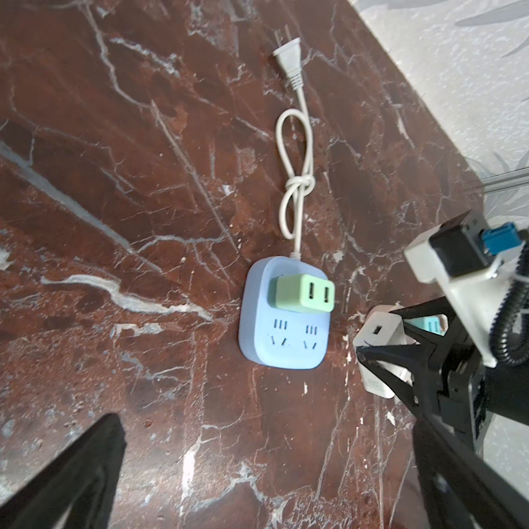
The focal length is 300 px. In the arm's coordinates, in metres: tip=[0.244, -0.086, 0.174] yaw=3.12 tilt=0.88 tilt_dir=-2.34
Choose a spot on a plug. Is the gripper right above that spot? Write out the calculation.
Plug: at (304, 292)
Where the gripper would land: (126, 362)
Gap right in the picture ≈ 0.110 m
Gap up in the picture ≈ 0.048 m
Picture right, in the arm's axes = (cos(yaw), sin(yaw)) = (cos(3.12), sin(3.12)) = (-1.000, 0.022)
Picture up, in the arm's axes = (-sin(yaw), cos(yaw)) = (-0.022, -1.000)
Move = gap right · picture right + gap up · picture up = 0.110 · (-1.000, 0.022) + 0.048 · (-0.022, -1.000) = (-0.111, -0.046) m
New position = tip + move = (0.244, -0.086) + (-0.111, -0.046) = (0.133, -0.132) m
Length of the move = √((-0.111)² + (-0.046)²) = 0.120 m
Lined up (within 0.02 m)? 0.120 ≥ 0.02, so no
